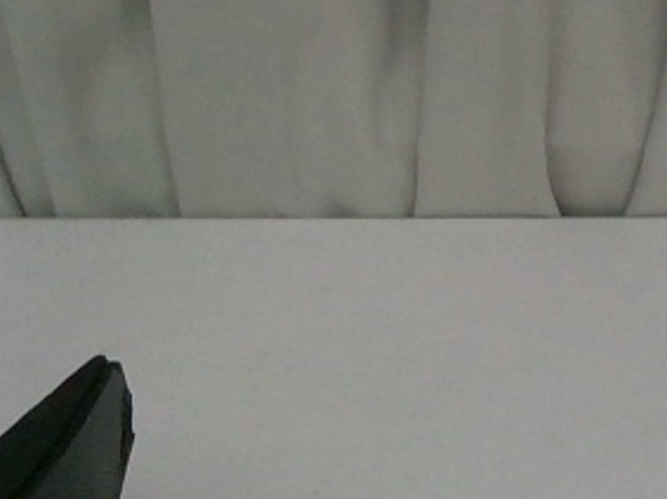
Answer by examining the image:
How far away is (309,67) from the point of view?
0.50m

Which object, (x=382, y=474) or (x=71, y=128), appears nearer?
(x=382, y=474)

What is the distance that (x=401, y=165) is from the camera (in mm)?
547

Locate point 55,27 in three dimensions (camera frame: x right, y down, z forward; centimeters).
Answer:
(-14.7, -11.8, 49.6)

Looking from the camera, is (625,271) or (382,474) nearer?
(382,474)

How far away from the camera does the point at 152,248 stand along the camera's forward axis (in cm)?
57.0

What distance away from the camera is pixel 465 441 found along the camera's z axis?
0.45 meters

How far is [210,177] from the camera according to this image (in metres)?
0.56

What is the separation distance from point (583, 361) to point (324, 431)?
13.8cm

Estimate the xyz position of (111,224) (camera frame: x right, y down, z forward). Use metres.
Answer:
(-0.136, -0.016, 0.591)

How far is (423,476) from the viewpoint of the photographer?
43.4 centimetres

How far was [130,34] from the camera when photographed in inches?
19.83

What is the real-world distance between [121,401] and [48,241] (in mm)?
499

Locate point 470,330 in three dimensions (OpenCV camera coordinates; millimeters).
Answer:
(73, 43, 505)

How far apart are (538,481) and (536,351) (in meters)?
0.08

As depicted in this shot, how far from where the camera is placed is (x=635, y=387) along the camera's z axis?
1.545 ft

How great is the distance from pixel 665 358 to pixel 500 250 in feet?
0.38

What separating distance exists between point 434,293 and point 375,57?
13.6 cm

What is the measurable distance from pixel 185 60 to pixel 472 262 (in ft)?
0.66

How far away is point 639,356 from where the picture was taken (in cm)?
48.5
